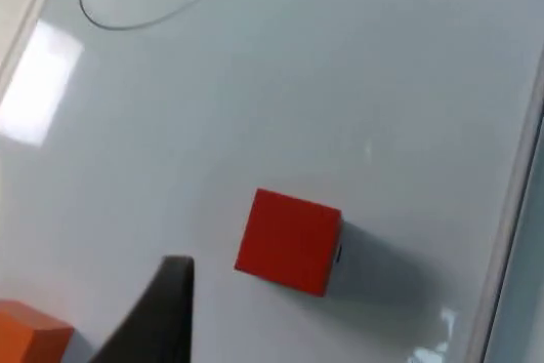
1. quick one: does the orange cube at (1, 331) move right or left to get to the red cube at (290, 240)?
right
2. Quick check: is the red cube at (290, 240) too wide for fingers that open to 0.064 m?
no
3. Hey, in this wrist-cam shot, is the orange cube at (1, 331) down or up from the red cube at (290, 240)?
down
